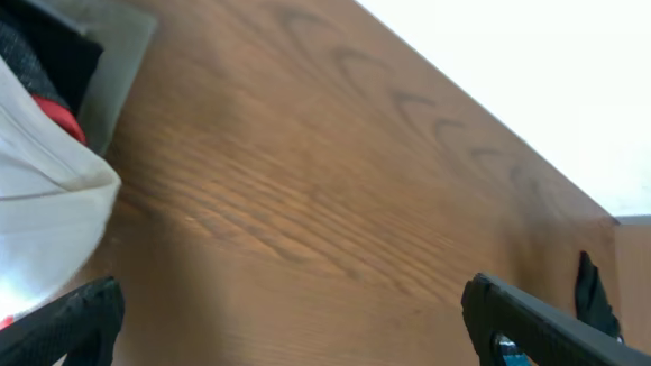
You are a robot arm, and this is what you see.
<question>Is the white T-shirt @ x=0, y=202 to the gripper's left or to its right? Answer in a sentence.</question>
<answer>For alignment with the white T-shirt @ x=0, y=202, the direction of travel is left.</answer>
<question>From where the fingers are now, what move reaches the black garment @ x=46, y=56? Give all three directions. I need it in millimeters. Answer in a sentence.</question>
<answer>The hand-frame displacement from the fingertips to the black garment @ x=46, y=56 is 147 mm left, 35 mm up and 151 mm forward.</answer>
